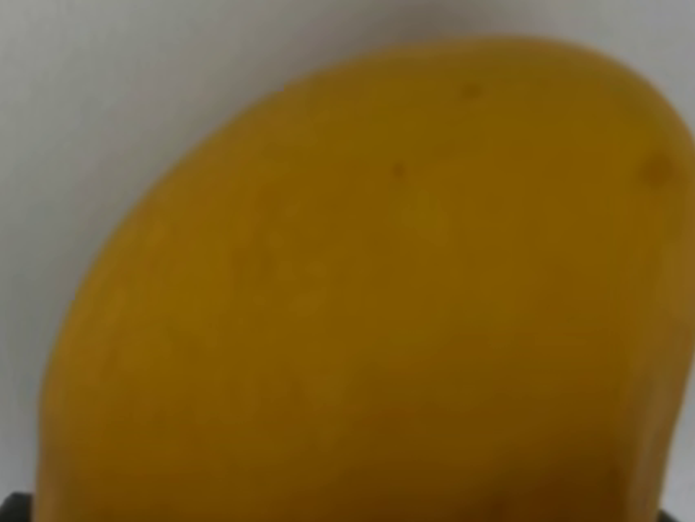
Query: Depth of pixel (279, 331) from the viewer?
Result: 7.1 centimeters
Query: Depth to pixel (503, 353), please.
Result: 7.0 centimeters
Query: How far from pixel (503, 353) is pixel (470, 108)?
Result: 1.9 centimeters
